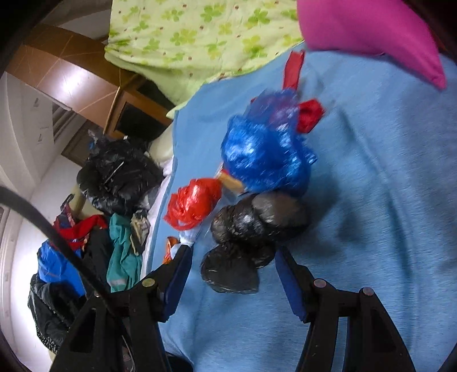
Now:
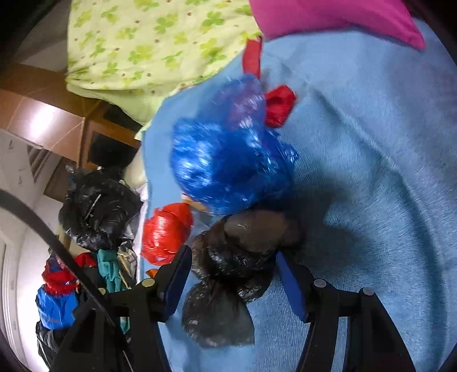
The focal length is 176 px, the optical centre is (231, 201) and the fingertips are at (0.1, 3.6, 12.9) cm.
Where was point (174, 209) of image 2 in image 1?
[208, 183]
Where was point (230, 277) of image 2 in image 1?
[247, 242]
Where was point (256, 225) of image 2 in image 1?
[275, 204]
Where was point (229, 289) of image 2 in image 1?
[245, 251]
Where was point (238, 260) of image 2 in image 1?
[257, 229]
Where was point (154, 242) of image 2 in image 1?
[185, 207]
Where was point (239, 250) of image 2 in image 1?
[259, 221]
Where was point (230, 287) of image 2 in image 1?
[246, 250]
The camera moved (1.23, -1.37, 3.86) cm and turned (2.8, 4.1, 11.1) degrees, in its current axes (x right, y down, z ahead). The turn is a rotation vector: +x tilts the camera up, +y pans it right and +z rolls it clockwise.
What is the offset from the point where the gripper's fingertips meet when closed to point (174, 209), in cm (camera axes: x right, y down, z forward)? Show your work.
Match in image 1: (208, 183)
Lens distortion: too large to triangulate
Depth by eye ≈ 17.3 cm
Right of the camera ≈ -5.8 cm
Down from the camera ≈ 0.8 cm
From the fingertips = (right, down, depth) - fingertips = (-5.8, 0.8, 17.3) - (0.1, 3.6, 12.9) = (-5.9, -2.8, 4.4) cm
Between the fingers? no
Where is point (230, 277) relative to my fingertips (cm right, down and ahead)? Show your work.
Match in image 1: (247, 242)
Lens distortion: too large to triangulate
Depth by eye ≈ 11.8 cm
Right of the camera ≈ 0.0 cm
Down from the camera ≈ 5.4 cm
From the fingertips = (right, down, depth) - fingertips = (0.0, 5.4, 11.8) - (0.1, 3.6, 12.9) = (-0.1, 1.8, -1.1) cm
Between the fingers? maybe
